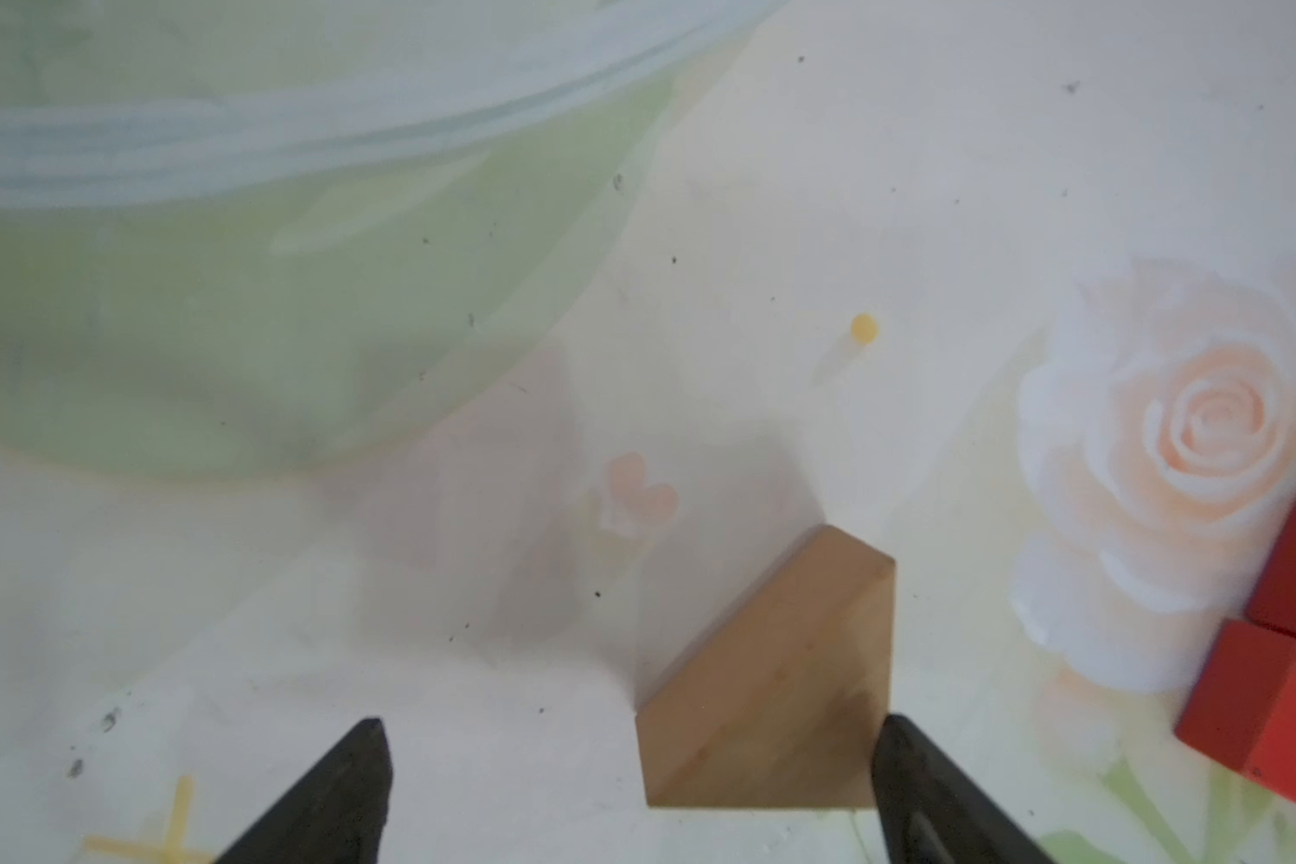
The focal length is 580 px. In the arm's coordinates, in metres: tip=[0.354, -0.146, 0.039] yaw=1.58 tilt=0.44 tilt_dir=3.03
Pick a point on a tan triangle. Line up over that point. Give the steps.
Tan triangle: pixel (769, 694)
Going straight down, the gripper lands at: (632, 669)
Offset right in the picture ≈ 0.023 m
Offset up in the picture ≈ 0.006 m, ignoring height (the point only appears below the landing spot because of the viewpoint)
Picture right, in the arm's axes = (cos(yaw), sin(yaw)) = (cos(1.58), sin(1.58)) = (-0.009, 1.000)
Picture up, in the arm's axes = (-sin(yaw), cos(yaw)) = (-1.000, -0.009)
Move = offset right * picture right + offset up * picture up = 0.023 * (-0.009, 1.000) + 0.006 * (-1.000, -0.009) = (-0.006, 0.023) m
New position = tip + move = (0.354, -0.146) + (-0.006, 0.023) = (0.348, -0.123) m
Distance to move = sqrt((-0.006)^2 + 0.023^2) = 0.024 m
Lined up before moving (within 0.02 m)? 0.024 >= 0.02, so no
